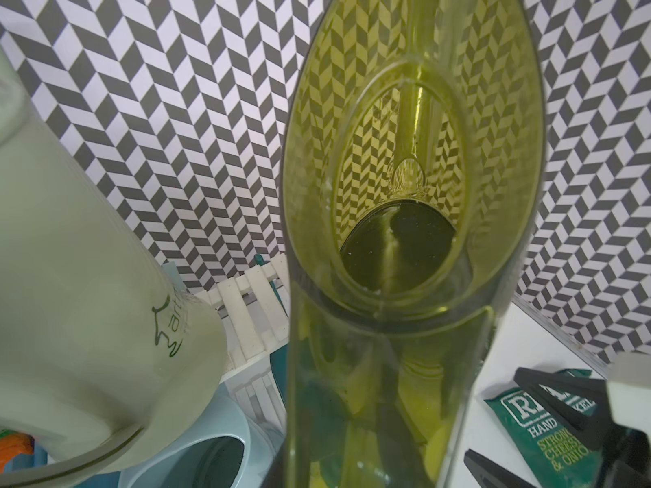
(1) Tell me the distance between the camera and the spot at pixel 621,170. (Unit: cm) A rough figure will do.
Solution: 45 centimetres
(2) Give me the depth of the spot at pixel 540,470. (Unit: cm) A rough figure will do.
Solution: 39 centimetres
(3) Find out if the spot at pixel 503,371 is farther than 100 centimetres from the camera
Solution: no
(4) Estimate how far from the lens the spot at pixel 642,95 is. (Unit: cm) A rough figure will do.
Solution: 40 centimetres
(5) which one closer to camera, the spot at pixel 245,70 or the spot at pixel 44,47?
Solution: the spot at pixel 44,47
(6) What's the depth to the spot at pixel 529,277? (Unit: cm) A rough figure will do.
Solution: 69 centimetres
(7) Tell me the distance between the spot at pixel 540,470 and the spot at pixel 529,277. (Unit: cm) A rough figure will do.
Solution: 42 centimetres
